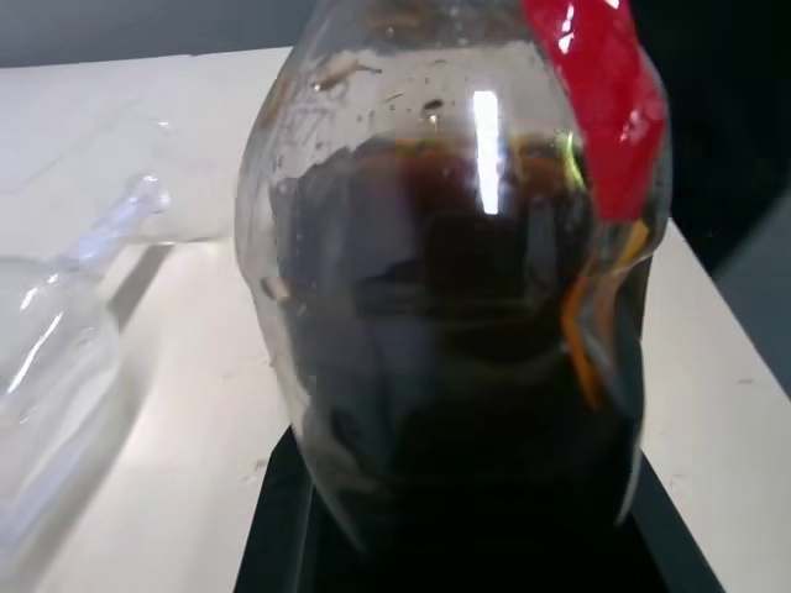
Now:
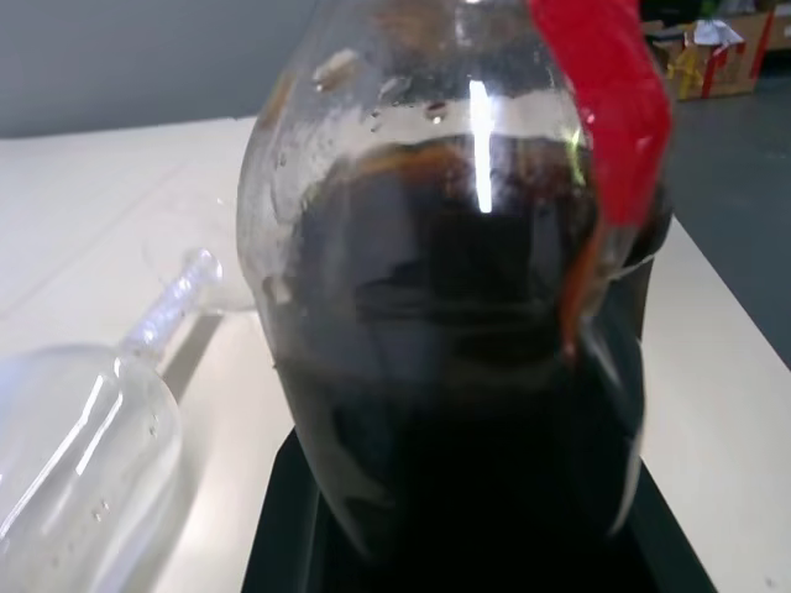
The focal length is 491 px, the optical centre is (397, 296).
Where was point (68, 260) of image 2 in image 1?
[7, 192]
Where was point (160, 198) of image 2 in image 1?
[108, 133]
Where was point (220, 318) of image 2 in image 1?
[169, 248]
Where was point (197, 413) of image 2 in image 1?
[142, 337]
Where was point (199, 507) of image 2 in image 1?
[143, 423]
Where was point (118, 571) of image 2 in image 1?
[57, 483]
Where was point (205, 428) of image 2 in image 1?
[151, 350]
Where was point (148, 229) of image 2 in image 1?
[96, 163]
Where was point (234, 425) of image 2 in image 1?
[181, 348]
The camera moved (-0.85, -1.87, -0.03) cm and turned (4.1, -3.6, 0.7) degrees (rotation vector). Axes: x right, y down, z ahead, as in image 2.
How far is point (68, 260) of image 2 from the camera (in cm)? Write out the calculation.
Match in image 1: (7, 192)
Lens distortion: too large to triangulate
Depth ≈ 37.6 cm
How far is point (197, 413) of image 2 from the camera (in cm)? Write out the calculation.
Match in image 1: (142, 337)
Lens distortion: small
Without the rotation = (142, 337) rotated by (-4.1, 3.6, -0.7) degrees = (179, 374)
Shift in y = 374 − 413 = -39 px
Pixels from centre = 374 − 296 = 78 px
Depth = (focal length × move down − pixels from centre × move ahead) ÷ shift = (491 × (-1.87) − 78 × (-0.03)) ÷ (-39) = (-918.17 − (-2.34)) ÷ (-39) = -915.83 ÷ (-39) = 23.5 cm
